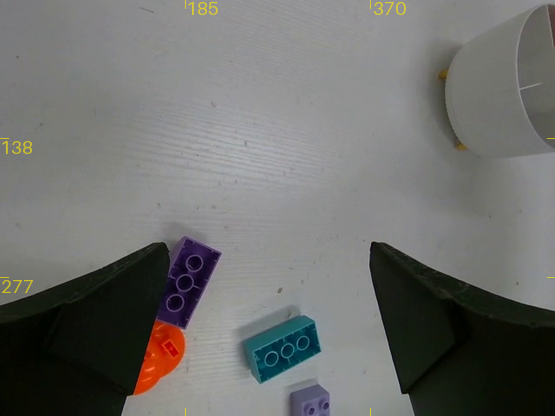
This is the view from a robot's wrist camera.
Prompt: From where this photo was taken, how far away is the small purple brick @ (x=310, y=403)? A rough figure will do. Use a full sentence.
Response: The small purple brick @ (x=310, y=403) sits 31 centimetres from the camera.

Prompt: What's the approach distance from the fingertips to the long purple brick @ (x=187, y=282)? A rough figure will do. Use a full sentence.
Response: Measured along the approach axis, the fingertips are short of the long purple brick @ (x=187, y=282) by 4 centimetres.

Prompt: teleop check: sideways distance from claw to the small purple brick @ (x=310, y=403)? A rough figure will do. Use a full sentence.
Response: The lateral offset of the small purple brick @ (x=310, y=403) from the gripper fingertips is 3 centimetres to the right.

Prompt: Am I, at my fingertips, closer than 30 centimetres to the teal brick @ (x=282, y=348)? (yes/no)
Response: yes

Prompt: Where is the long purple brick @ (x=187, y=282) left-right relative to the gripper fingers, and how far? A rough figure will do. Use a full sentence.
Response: Compared with the fingertips, the long purple brick @ (x=187, y=282) sits off to the side by 6 centimetres to the left.

